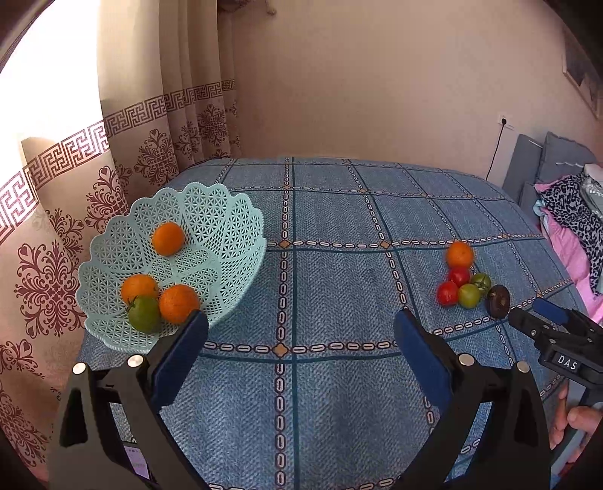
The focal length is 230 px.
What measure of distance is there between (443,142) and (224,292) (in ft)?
4.262

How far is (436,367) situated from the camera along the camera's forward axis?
65mm

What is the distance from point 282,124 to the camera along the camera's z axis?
976mm

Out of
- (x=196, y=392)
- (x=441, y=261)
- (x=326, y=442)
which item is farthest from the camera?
(x=441, y=261)

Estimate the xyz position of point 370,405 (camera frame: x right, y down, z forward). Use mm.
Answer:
(57, 127, 149)

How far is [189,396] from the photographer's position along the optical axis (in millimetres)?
145

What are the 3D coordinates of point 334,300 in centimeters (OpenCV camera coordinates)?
(3.5, 5.2, 22.1)

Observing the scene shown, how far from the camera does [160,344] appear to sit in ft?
0.243

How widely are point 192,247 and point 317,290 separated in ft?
0.527

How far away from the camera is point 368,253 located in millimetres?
274

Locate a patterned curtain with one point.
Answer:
[56,264]

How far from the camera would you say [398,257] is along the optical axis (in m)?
0.266

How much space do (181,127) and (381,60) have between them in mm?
903

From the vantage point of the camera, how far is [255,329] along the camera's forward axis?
0.198m

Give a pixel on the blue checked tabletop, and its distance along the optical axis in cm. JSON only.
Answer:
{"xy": [339, 396], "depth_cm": 15.2}

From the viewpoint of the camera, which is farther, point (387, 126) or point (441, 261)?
point (387, 126)

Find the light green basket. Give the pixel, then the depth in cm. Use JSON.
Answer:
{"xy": [225, 211], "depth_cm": 26.5}

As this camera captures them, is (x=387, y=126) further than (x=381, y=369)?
Yes

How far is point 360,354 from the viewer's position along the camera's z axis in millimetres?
181

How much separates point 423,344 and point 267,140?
1.117m
